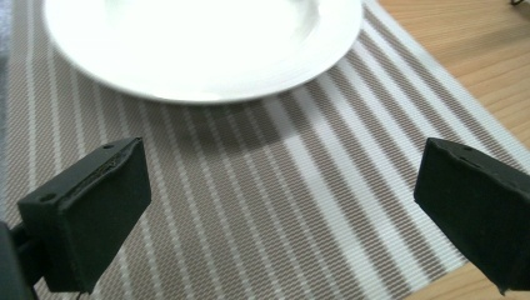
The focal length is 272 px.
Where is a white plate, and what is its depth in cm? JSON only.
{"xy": [206, 42], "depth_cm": 19.9}
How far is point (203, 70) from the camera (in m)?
0.18
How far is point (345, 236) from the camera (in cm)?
14.2
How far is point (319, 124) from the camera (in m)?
0.18
